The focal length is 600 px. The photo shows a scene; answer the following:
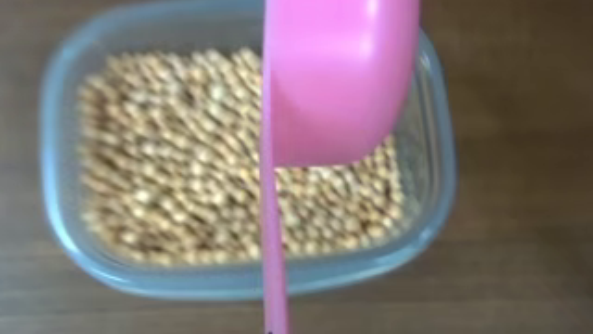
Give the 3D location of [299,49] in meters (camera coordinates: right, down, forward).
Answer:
(0.001, -0.022, 0.112)

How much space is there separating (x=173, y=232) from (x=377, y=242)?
0.088 meters

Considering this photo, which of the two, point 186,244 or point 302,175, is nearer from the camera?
point 186,244

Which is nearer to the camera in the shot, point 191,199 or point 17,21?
point 191,199

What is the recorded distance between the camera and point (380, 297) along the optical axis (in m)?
0.297

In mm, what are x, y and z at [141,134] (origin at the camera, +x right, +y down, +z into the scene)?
(-62, -13, 243)

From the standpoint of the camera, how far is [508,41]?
33.0cm

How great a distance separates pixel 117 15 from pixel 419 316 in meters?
0.196

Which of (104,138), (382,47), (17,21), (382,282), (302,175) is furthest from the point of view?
(17,21)

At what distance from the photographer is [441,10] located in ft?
1.089

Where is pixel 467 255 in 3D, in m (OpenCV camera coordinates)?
(0.087, 0.045, 0.303)

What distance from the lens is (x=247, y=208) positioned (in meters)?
0.253

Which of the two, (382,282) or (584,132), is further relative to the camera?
(584,132)

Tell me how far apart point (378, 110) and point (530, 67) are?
238 mm

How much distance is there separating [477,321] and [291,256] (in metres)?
0.111

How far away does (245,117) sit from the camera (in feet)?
0.866

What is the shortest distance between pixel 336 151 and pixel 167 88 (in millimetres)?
142

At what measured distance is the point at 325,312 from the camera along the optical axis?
29.4cm

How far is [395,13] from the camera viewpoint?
11.3 centimetres

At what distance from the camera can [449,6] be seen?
33.3cm

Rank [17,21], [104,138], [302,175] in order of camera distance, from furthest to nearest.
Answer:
[17,21]
[302,175]
[104,138]

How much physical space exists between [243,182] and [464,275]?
126mm

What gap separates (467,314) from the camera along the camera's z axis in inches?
11.69
